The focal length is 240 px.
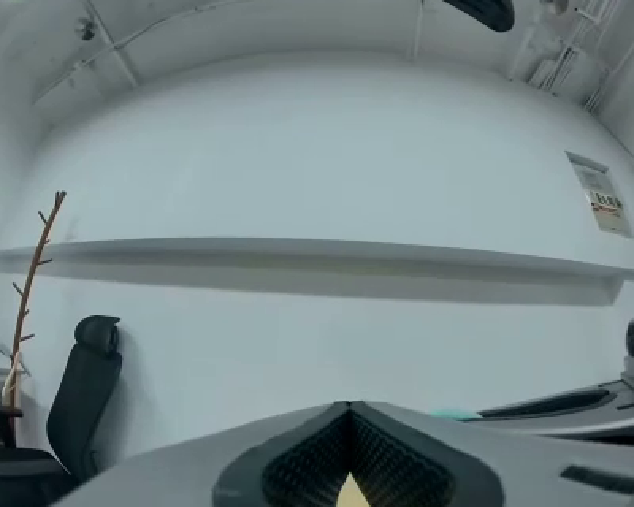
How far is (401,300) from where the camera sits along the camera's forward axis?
865 millimetres

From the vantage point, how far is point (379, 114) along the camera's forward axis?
1.10 metres

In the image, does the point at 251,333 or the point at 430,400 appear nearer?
the point at 430,400

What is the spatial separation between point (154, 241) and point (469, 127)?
158.9 centimetres

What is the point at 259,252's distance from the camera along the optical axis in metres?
0.98

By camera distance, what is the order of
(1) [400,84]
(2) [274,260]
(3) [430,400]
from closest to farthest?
(3) [430,400]
(2) [274,260]
(1) [400,84]

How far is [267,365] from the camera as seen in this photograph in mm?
820

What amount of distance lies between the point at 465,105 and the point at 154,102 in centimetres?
204.1

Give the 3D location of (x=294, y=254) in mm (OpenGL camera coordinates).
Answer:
(-93, -2, -968)

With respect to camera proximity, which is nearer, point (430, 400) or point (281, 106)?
point (430, 400)

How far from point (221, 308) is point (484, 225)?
1.09 meters

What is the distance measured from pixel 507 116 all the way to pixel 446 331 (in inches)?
52.33

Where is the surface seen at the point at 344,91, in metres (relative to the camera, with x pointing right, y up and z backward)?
(0.135, 0.909, -1.220)

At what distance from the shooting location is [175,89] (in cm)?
150.2

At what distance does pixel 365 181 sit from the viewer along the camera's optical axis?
919 mm

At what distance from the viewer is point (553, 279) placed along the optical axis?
80.7cm

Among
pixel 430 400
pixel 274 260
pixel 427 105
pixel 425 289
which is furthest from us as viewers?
pixel 427 105

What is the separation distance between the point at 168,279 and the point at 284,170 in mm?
707

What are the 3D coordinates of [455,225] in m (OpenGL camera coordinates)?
(0.507, 0.114, -0.799)

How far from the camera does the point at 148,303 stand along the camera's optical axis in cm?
98.4

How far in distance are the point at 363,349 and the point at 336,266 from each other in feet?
1.11

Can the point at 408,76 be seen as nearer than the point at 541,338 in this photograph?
No

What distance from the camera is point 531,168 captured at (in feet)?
2.96
